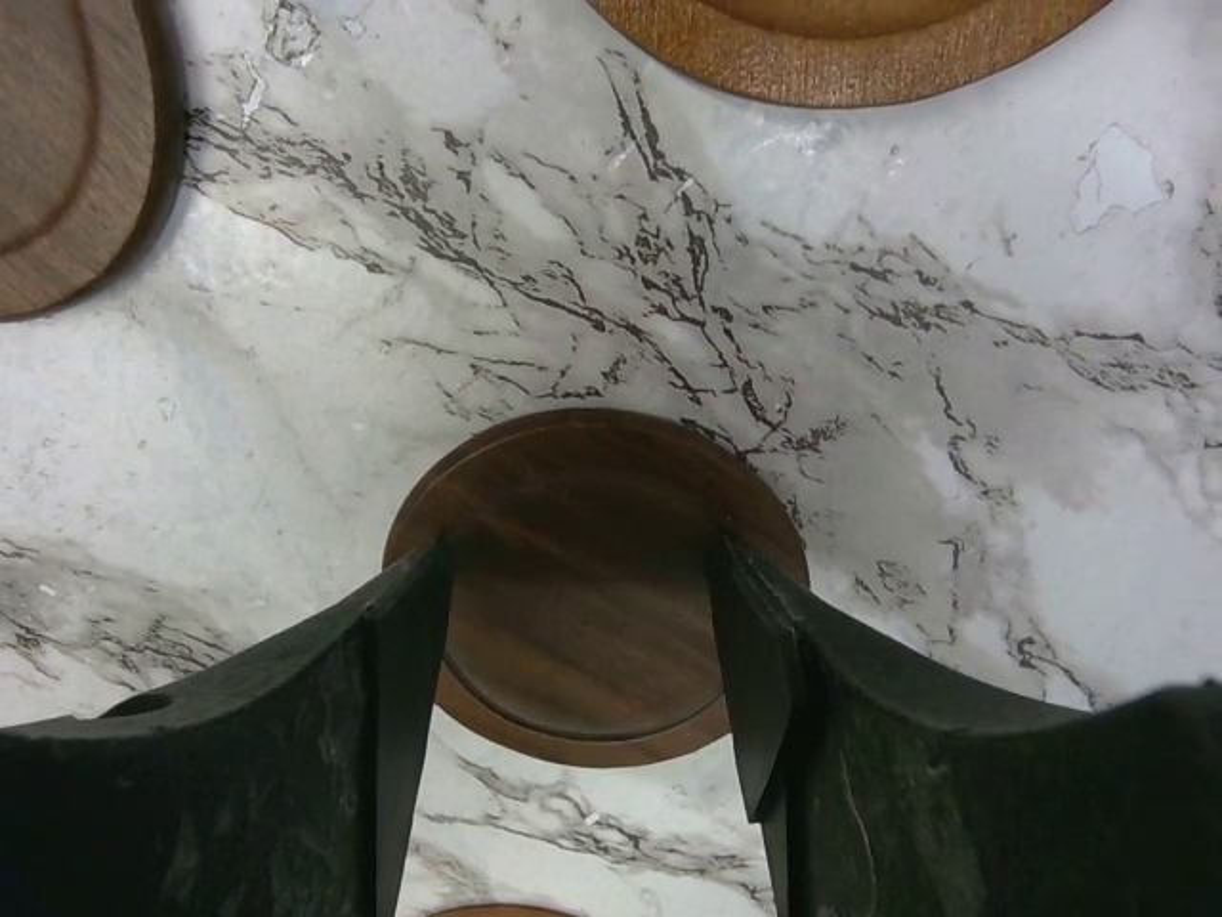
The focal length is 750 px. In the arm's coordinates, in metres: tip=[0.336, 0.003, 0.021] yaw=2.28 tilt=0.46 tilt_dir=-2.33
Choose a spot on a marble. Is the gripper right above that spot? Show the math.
Marble: at (461, 218)
Where the gripper would land: (580, 548)
Error right in the image ≈ -0.020 m
Error up in the image ≈ 0.062 m
Image right, in the arm's axes = (cos(yaw), sin(yaw)) = (cos(2.28), sin(2.28)) = (-0.651, 0.759)
Image up, in the arm's axes = (-sin(yaw), cos(yaw)) = (-0.759, -0.651)
Move = error right * image right + error up * image up = -0.020 * (-0.651, 0.759) + 0.062 * (-0.759, -0.651) = (-0.034, -0.056) m
New position = tip + move = (0.336, 0.003) + (-0.034, -0.056) = (0.302, -0.053) m
Length of the move = sqrt((-0.034)^2 + (-0.056)^2) = 0.066 m
Lined up (within 0.02 m)? 0.066 >= 0.02, so no
